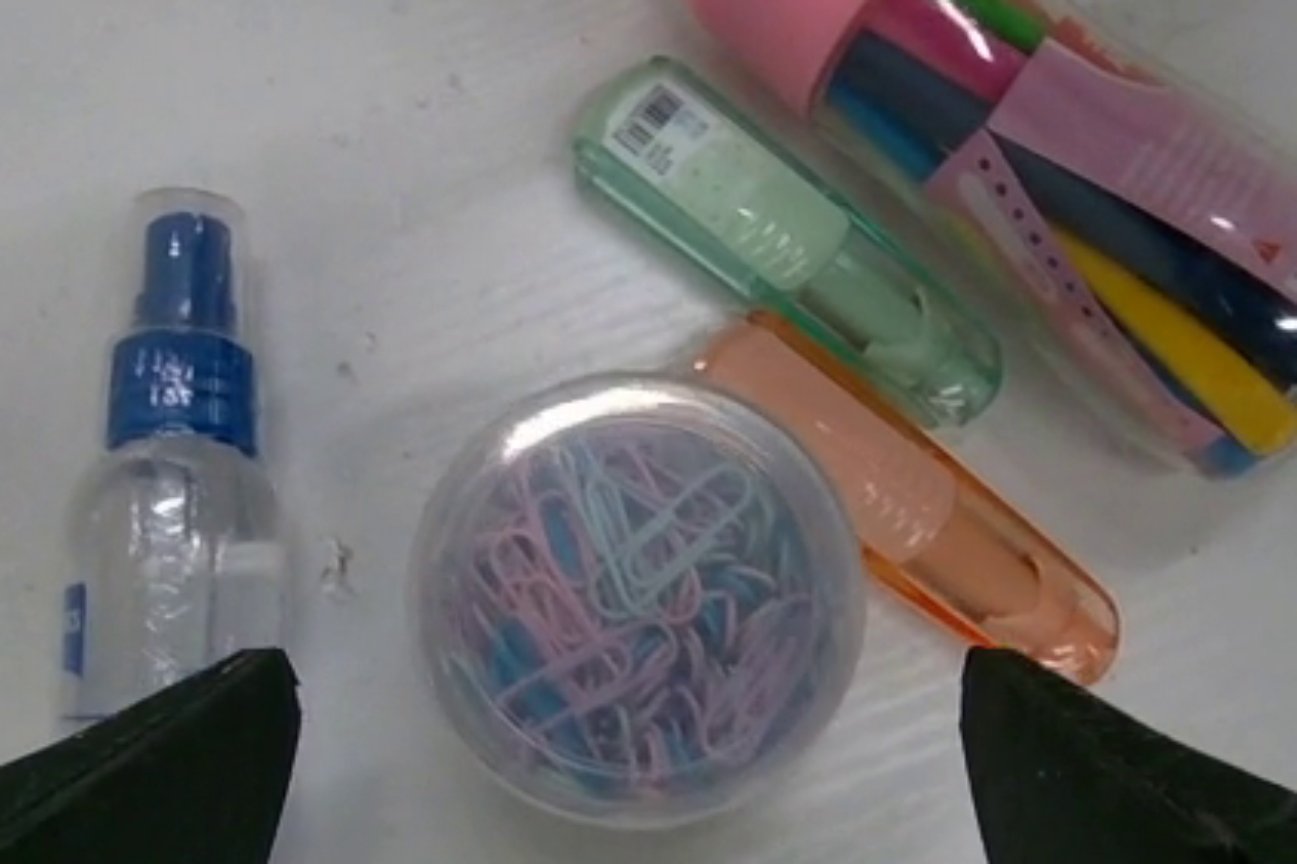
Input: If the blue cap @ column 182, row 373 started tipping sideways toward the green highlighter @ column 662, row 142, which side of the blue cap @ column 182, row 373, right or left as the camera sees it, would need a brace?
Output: right
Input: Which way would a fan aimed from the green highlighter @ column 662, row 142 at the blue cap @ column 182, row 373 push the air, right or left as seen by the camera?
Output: left
